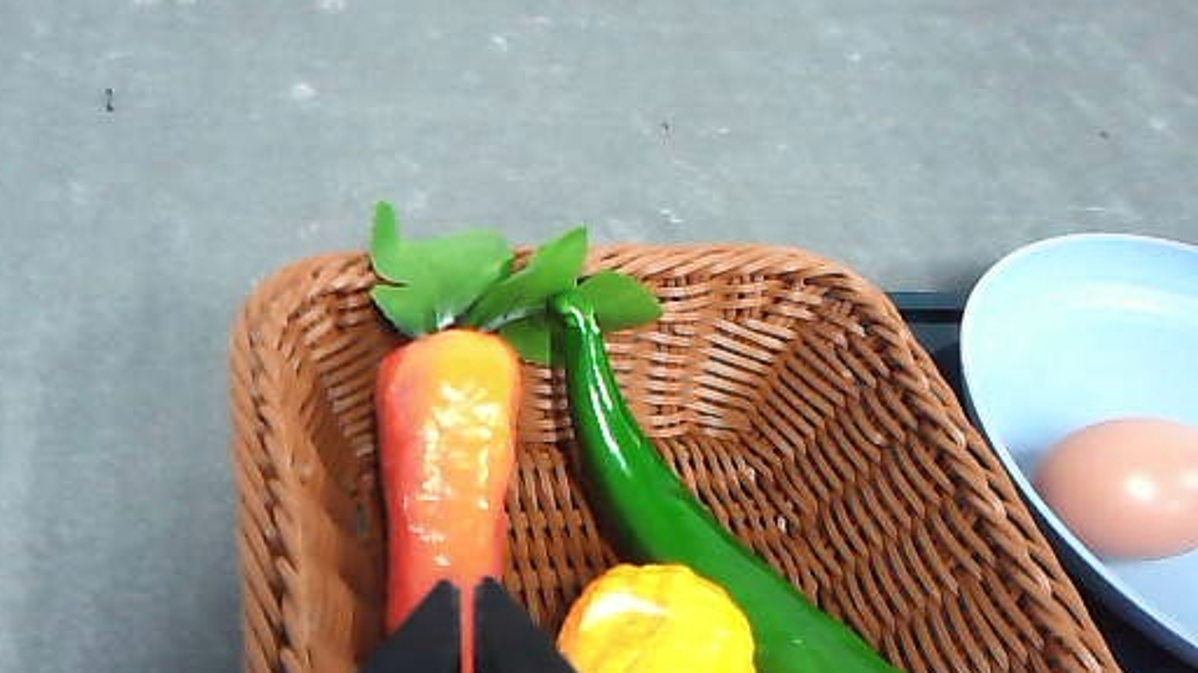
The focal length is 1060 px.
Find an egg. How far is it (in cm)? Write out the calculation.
Pixel: (1129, 487)
Edges: (1115, 421), (1115, 557)
Size in pixels = 557 − 421 = 136 px
Physical size ≈ 4.3 cm
Distance = focal length × physical size ÷ size in pixels = 1060 × 4.3 ÷ 136 = 33.5 cm
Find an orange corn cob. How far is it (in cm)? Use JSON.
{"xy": [664, 664], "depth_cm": 23.7}
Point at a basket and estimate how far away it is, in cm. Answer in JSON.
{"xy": [302, 517], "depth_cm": 24.3}
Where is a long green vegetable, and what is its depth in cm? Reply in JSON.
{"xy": [764, 627], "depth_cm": 27.1}
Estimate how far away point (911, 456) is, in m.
0.299
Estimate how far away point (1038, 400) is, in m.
0.395
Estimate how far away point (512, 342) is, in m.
0.302
